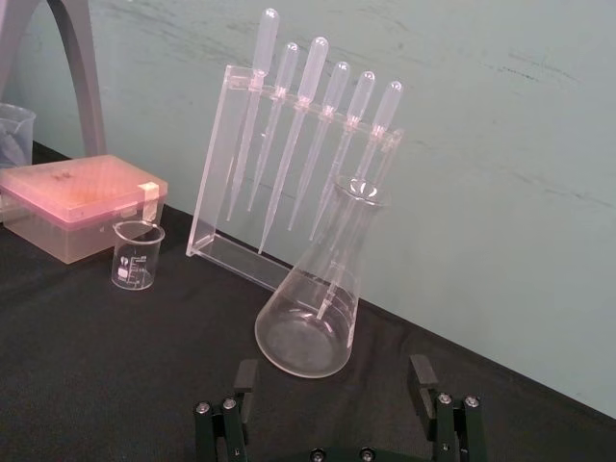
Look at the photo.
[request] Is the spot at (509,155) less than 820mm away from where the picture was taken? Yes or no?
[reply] yes
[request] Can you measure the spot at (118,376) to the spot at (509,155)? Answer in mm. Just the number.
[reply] 557
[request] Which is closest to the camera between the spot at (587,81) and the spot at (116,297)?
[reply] spot at (116,297)
